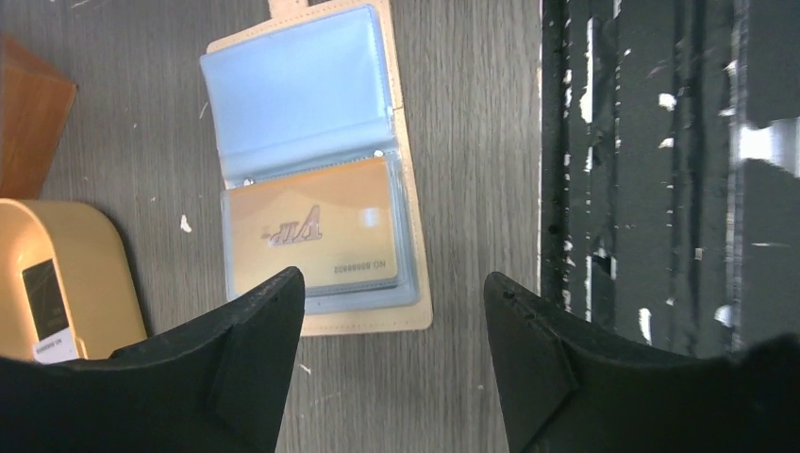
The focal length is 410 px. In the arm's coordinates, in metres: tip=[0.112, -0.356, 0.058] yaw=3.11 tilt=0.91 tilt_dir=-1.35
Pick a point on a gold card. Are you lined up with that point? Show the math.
Gold card: pixel (312, 224)
Going straight down, the gripper lands at: (415, 270)
Gap right in the image ≈ -0.049 m
Gap up in the image ≈ 0.020 m
Image right, in the arm's axes = (cos(yaw), sin(yaw)) = (cos(3.11), sin(3.11)) = (-1.000, 0.032)
Image up, in the arm's axes = (-sin(yaw), cos(yaw)) = (-0.032, -1.000)
Move = gap right * image right + gap up * image up = -0.049 * (-1.000, 0.032) + 0.020 * (-0.032, -1.000) = (0.048, -0.022) m
New position = tip + move = (0.112, -0.356) + (0.048, -0.022) = (0.160, -0.378) m
Length of the move = sqrt(0.048^2 + (-0.022)^2) = 0.053 m
Lined up (within 0.02 m)? 0.053 >= 0.02, so no
